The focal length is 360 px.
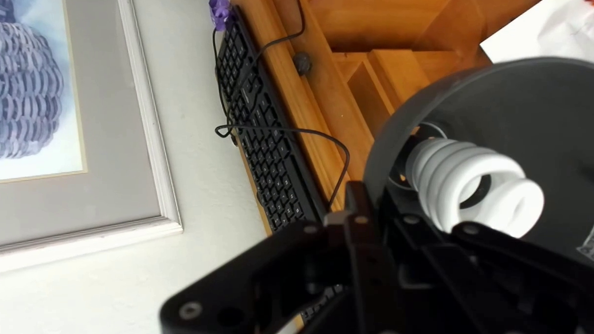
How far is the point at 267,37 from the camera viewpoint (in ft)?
1.542

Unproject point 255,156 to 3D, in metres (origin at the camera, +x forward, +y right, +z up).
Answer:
(0.505, -0.059, 0.015)

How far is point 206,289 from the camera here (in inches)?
3.60

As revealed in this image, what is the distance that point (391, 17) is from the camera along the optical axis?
67.3cm

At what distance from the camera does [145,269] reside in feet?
1.733

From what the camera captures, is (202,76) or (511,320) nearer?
(511,320)

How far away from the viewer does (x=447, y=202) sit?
0.173 meters

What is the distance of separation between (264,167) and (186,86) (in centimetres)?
31.4

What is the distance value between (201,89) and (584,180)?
63.5cm

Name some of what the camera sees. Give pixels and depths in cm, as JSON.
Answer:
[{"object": "keyboard", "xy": [265, 145], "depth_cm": 46.9}]

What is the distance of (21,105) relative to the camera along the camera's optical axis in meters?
0.560

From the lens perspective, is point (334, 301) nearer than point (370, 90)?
Yes

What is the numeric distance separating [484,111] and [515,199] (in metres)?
0.051

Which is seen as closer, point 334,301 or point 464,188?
point 334,301

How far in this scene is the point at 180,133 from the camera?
2.117 feet

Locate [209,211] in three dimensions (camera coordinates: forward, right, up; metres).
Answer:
(0.602, -0.145, -0.075)

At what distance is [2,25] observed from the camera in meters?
0.605

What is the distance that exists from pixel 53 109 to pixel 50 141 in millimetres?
60
